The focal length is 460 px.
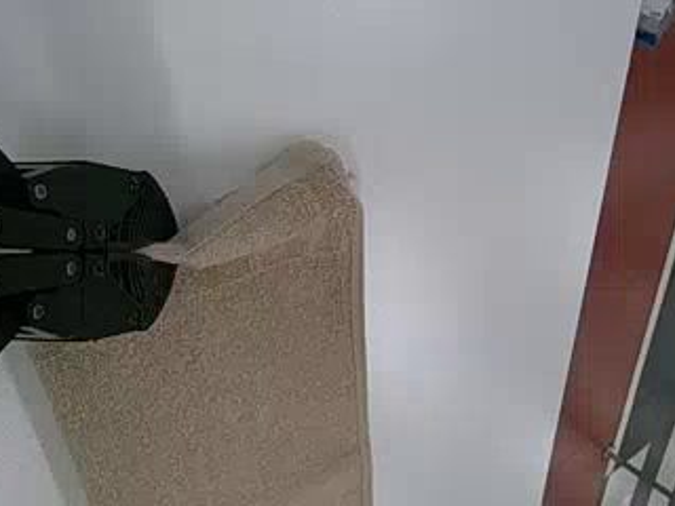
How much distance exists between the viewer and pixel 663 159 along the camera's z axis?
7.303 feet

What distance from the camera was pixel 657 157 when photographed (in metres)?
2.18

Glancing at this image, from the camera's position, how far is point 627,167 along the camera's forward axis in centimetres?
206.3

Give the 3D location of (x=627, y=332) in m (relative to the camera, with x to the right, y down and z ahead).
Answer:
(1.695, 0.463, 2.674)

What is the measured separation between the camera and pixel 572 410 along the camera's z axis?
2.62 m

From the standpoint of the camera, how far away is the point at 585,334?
93.87 inches

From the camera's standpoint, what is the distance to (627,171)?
2.08 m

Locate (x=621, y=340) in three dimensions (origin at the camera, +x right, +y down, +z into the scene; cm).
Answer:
(165.5, 51.1, 267.0)

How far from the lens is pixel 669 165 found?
7.493 feet

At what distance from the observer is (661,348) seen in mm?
3091

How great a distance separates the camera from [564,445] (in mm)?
2723

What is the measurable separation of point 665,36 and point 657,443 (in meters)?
3.31

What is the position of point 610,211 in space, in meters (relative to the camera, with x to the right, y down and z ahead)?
(1.261, -0.190, 2.111)

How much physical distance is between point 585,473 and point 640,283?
1.42 metres
